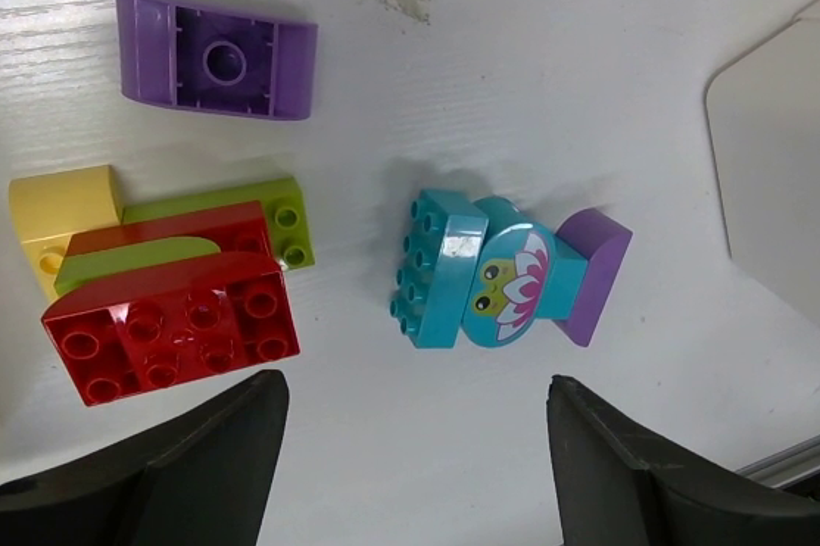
Q1. When shrinking the frame from the left edge only, which survives the crop longest, the yellow brick @ (55,206) or the purple lego @ (588,231)? Return JSON.
A1. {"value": "the purple lego"}

Q2. In this photo, which edge of the yellow brick @ (55,206) faces toward the purple lego @ (588,231): left or right? Return JSON.
A2. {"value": "right"}

Q3. Would the purple lego @ (588,231) have a smaller row number than the single-stud purple brick @ (192,58) in an image array where row 0 is the top? Return JSON.
A3. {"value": "no"}

Q4. If the single-stud purple brick @ (192,58) were picked up and set down right beside the purple lego @ (588,231), would it have moved mostly away from the camera or toward the camera? Return JSON.
A4. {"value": "away from the camera"}

